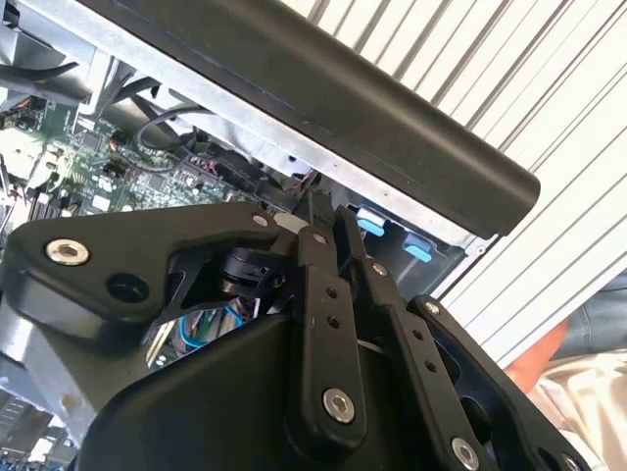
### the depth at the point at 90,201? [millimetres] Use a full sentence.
In camera coordinates, the point at 90,201 has a depth of 342 millimetres.

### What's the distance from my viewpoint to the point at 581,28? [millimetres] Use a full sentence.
Measured from the camera, the point at 581,28 is 300 millimetres away.

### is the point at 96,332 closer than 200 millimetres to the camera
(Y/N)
Y

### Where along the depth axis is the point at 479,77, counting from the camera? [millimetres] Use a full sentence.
In camera coordinates, the point at 479,77 has a depth of 317 millimetres.

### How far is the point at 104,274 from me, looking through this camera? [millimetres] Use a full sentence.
The distance between the lens and the point at 104,274 is 68 millimetres.

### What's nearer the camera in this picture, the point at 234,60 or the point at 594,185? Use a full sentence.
Depth-wise, of the point at 234,60 and the point at 594,185, the nearer is the point at 234,60.

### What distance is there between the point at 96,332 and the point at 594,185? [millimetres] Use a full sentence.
Taking depth into account, the point at 96,332 and the point at 594,185 are 438 millimetres apart.

